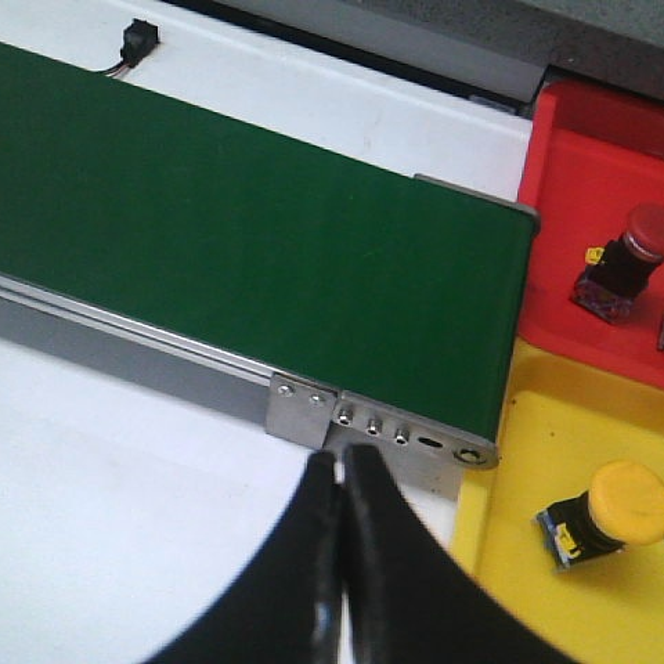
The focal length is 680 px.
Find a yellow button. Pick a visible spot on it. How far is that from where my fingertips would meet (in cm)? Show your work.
Where the fingertips would meet: at (354, 502), depth ≈ 11.7 cm
Yellow button: at (628, 498), depth ≈ 29.8 cm
Forward = object depth - fingertip depth = 29.8 - 11.7 = 18.1 cm
Right of the fingertips ≈ 12.4 cm
Down from the fingertips ≈ 4.7 cm
Distance = √(forward² + right² + down²) = √(18.1² + 12.4² + 4.7²) = 22.4 cm
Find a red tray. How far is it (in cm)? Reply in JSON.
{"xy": [607, 151], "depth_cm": 53.6}
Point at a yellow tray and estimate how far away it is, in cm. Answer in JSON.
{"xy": [623, 607], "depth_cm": 34.7}
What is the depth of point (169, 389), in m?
0.39
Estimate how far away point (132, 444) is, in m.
0.36
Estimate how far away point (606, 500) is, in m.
0.30
